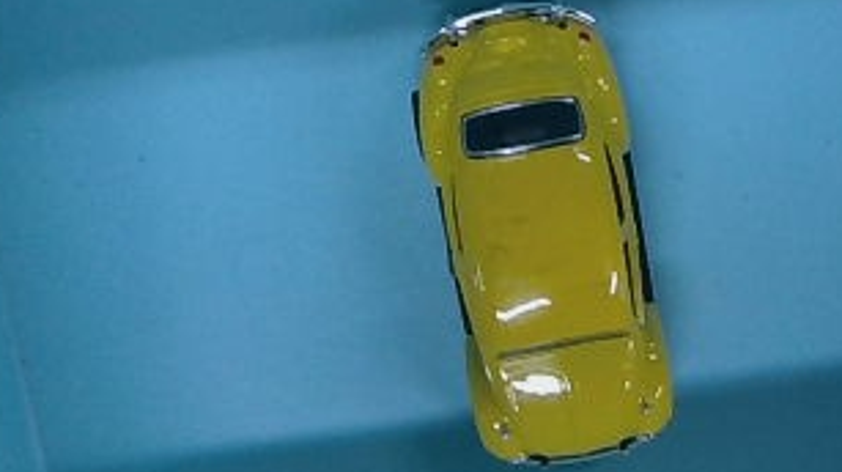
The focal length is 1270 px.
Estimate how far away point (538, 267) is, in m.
0.27
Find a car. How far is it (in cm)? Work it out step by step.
Position in the image: (522, 116)
Edge pixels: (497, 6), (589, 455)
Size in the image = √((589 − 497)² + (455 − 6)²) = 458 px
Actual size ≈ 10.4 cm
Distance from the camera = focal length × actual size ÷ size in the image = 1270 × 10.4 ÷ 458 = 28.8 cm
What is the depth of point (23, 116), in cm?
29.4
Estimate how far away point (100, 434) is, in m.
0.31
